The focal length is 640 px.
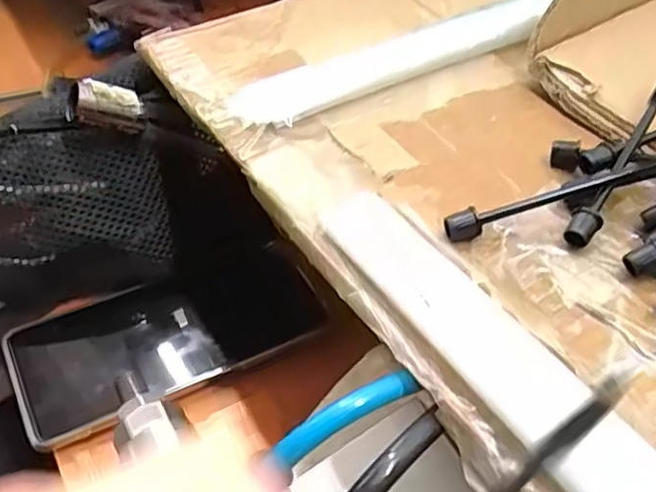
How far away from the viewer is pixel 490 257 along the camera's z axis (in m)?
0.229

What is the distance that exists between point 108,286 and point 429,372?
23.4cm

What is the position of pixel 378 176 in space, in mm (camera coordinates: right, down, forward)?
(21, -29, 261)

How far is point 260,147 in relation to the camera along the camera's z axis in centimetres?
27.8

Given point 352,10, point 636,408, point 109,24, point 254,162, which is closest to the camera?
point 636,408

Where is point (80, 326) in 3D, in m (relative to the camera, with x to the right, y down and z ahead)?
(-0.141, 0.046, 0.365)

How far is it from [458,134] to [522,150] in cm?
2.9

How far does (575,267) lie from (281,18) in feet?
0.744

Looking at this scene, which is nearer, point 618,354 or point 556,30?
point 618,354

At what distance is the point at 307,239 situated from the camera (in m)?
0.236

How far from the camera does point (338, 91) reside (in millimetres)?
296

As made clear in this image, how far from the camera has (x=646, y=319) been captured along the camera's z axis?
0.211 meters

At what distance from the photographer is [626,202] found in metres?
0.259

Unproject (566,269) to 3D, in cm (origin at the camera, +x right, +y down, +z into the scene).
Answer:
(8.5, 0.8, 22.5)

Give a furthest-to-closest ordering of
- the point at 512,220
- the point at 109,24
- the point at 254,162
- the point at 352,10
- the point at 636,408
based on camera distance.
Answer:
the point at 109,24 → the point at 352,10 → the point at 254,162 → the point at 512,220 → the point at 636,408

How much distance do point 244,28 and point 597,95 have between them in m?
0.189

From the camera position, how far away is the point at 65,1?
728mm

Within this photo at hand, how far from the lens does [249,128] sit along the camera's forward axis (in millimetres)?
284

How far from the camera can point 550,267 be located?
0.225m

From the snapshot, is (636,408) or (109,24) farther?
(109,24)

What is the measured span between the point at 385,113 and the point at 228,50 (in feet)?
0.318

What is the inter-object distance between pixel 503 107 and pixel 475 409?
165 millimetres
